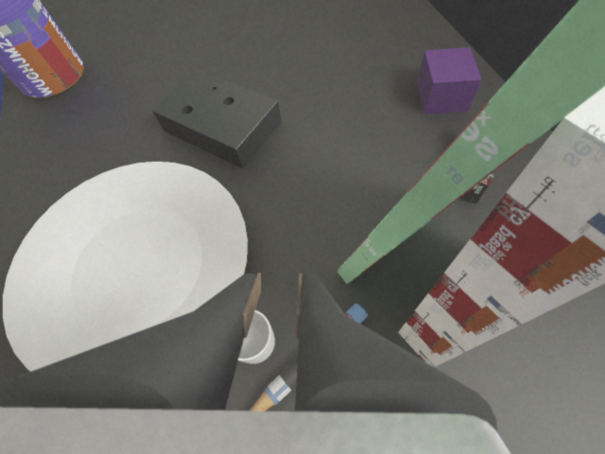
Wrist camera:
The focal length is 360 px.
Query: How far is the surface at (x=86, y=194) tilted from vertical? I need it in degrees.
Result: around 67 deg
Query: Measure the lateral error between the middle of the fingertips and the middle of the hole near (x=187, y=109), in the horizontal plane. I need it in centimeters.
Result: around 24 centimetres
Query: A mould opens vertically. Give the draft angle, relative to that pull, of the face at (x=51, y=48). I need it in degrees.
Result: around 0 deg
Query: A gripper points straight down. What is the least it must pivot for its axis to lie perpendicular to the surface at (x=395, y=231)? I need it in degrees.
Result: around 90 deg
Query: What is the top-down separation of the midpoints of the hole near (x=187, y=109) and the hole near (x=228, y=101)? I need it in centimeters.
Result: around 4 centimetres
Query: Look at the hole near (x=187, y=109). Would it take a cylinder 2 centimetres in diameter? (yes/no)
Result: no
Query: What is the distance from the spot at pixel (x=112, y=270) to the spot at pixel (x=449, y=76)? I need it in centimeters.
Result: around 33 centimetres
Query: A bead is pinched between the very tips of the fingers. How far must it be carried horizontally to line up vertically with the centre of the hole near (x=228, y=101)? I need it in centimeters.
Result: around 23 centimetres
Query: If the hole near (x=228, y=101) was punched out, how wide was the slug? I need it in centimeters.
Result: around 1 centimetre
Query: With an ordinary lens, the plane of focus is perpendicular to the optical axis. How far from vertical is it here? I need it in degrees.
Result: around 62 deg
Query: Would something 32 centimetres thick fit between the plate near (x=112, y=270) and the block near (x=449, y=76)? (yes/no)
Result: no
